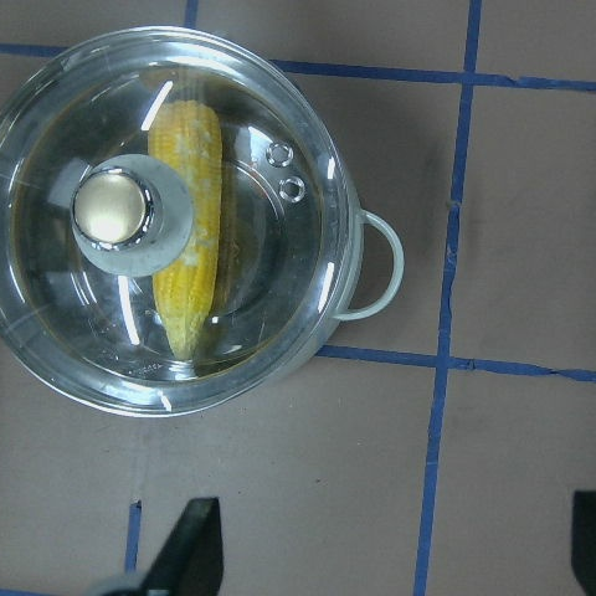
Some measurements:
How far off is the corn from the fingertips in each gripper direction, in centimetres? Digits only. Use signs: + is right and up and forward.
(-12.6, 15.2, 25.3)

